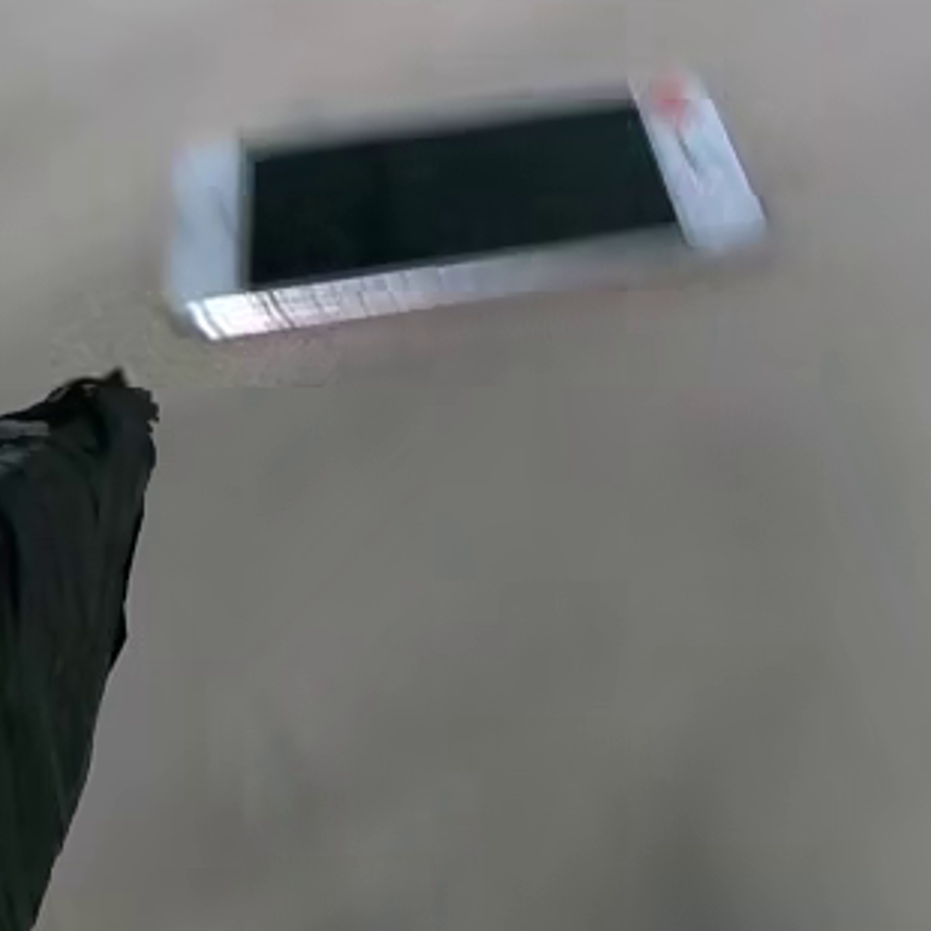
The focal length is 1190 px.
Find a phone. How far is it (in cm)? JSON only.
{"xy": [463, 205], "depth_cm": 24.7}
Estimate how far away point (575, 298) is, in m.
0.228
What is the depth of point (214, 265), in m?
0.245
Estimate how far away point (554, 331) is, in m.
0.223
